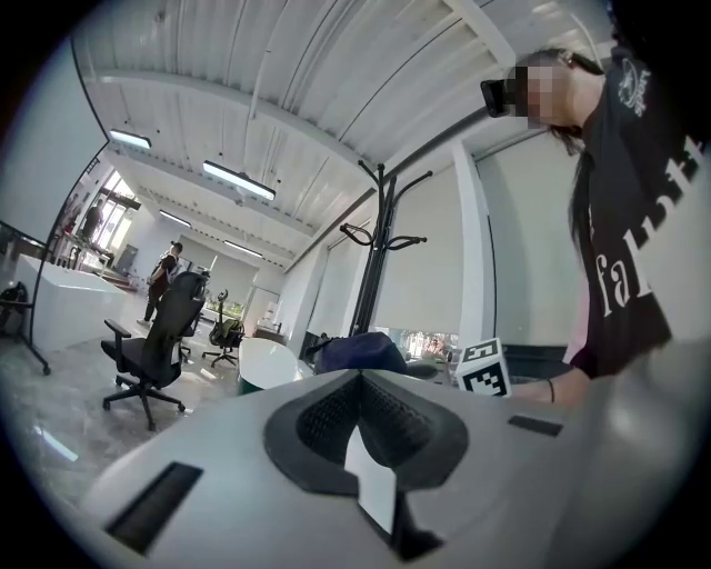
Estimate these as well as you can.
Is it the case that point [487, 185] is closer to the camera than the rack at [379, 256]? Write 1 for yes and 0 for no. 0
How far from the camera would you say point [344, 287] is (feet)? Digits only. 7.2
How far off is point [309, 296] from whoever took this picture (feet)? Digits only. 9.5
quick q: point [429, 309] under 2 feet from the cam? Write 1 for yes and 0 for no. 0
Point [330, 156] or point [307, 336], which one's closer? point [330, 156]
